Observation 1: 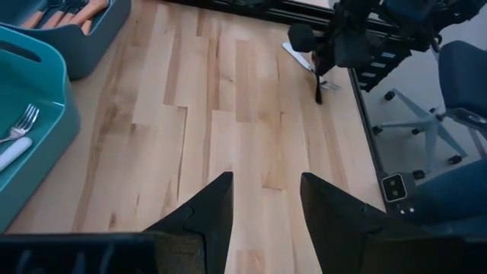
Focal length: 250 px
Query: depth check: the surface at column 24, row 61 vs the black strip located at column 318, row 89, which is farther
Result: The black strip located at column 318, row 89
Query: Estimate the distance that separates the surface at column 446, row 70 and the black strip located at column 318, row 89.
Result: 123.6 cm
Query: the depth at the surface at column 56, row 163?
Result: 35.0 cm
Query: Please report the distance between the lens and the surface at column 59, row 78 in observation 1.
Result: 33.5 cm
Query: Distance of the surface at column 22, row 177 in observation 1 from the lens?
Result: 28.0 cm
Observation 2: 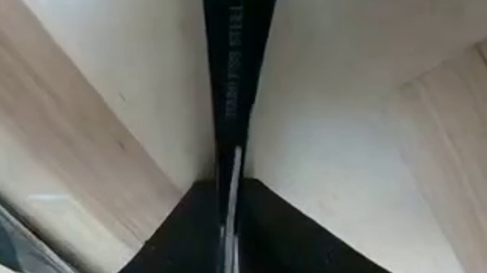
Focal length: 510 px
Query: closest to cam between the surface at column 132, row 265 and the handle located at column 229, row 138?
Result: The surface at column 132, row 265
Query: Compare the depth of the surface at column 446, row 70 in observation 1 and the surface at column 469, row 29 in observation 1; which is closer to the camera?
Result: The surface at column 446, row 70 in observation 1
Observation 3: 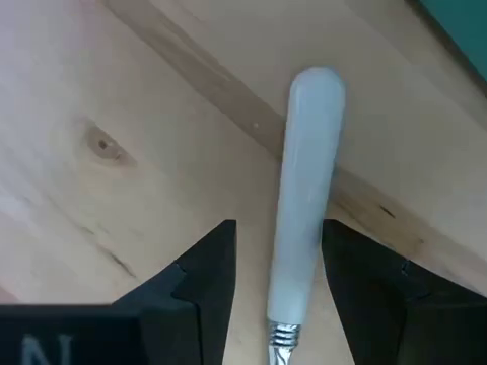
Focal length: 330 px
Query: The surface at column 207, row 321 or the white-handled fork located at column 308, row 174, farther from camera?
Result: The white-handled fork located at column 308, row 174
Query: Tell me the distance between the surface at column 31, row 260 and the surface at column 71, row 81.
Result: 6.7 cm
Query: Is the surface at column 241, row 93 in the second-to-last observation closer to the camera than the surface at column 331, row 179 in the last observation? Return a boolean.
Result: True
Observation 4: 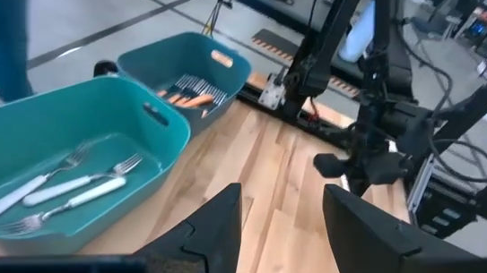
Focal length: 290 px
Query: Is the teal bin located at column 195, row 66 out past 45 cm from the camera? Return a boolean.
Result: True
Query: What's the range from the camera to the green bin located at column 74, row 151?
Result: 49.4 cm
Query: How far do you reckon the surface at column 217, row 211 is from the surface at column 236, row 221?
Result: 1.0 cm
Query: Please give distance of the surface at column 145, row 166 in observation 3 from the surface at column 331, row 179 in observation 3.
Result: 6.7 cm
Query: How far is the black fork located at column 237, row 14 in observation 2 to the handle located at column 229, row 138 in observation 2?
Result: 2.5 cm
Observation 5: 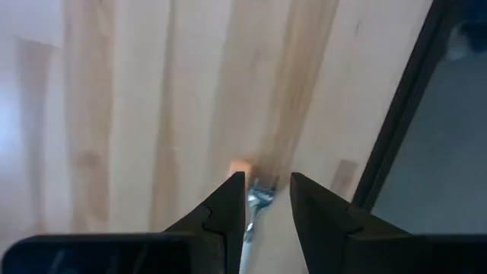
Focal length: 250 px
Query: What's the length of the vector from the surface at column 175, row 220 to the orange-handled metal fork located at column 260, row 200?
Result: 9.4 cm
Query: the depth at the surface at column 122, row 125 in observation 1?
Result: 40.0 cm
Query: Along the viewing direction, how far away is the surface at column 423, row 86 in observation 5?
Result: 19.4 cm
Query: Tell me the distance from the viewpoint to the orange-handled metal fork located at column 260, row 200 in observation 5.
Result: 23.6 cm
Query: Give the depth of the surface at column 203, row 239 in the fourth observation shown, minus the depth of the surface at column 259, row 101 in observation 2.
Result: -3.8 cm
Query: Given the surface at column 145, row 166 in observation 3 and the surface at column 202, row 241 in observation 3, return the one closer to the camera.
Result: The surface at column 202, row 241 in observation 3
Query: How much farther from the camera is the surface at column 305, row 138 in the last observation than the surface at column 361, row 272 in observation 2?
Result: 14.7 cm
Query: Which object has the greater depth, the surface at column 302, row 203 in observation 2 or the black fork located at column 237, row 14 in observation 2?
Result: The surface at column 302, row 203 in observation 2
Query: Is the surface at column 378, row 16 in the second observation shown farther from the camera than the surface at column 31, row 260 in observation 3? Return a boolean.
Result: False
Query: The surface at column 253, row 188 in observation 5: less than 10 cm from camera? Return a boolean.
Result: False
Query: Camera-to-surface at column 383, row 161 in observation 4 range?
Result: 47.7 cm
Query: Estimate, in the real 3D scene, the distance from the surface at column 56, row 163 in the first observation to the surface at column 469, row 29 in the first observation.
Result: 289.4 cm
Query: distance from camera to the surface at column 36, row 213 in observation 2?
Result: 10.6 cm
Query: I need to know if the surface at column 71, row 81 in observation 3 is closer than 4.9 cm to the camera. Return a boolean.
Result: False
